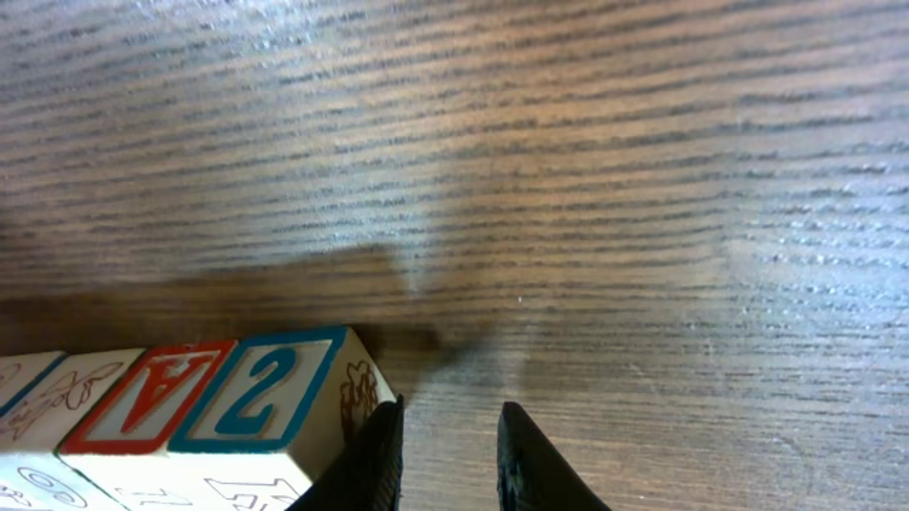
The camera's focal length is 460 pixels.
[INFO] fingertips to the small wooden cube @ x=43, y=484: 4in
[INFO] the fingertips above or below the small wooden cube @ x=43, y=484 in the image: above
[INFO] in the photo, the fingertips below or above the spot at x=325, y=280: below
